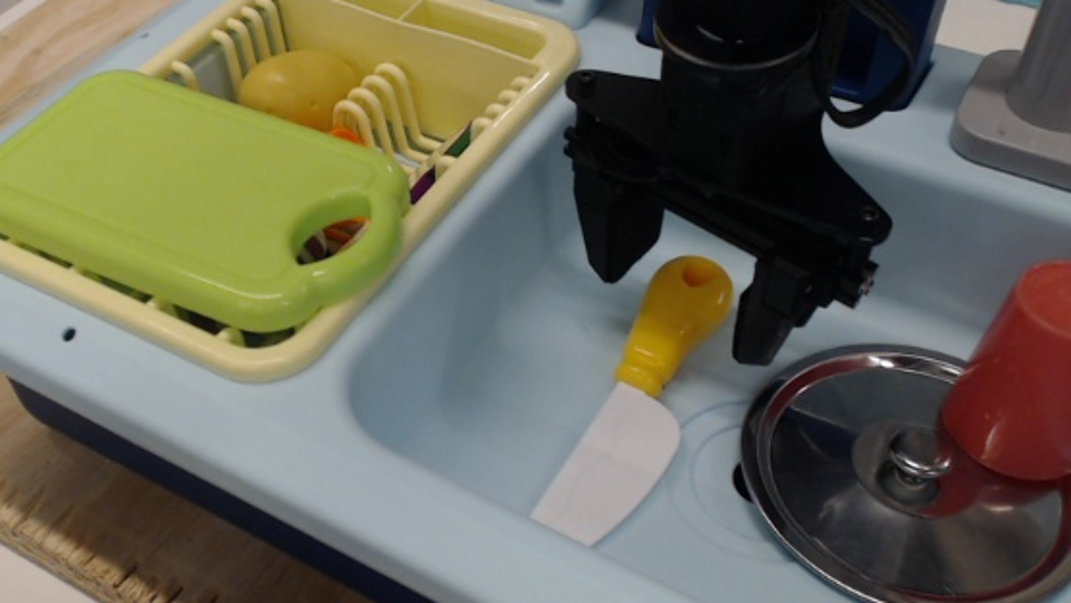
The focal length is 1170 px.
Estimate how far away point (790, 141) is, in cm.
32.1
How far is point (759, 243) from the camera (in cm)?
32.7
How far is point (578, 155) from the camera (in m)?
0.346
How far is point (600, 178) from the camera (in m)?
0.344
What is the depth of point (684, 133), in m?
0.311
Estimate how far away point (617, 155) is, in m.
0.346
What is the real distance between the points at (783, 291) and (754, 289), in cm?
1.0
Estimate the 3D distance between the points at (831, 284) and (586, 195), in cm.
7.7
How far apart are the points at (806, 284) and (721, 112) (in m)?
0.053
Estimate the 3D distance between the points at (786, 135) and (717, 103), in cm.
3.3
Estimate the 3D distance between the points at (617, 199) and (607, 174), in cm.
1.2
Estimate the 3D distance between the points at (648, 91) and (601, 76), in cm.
1.5
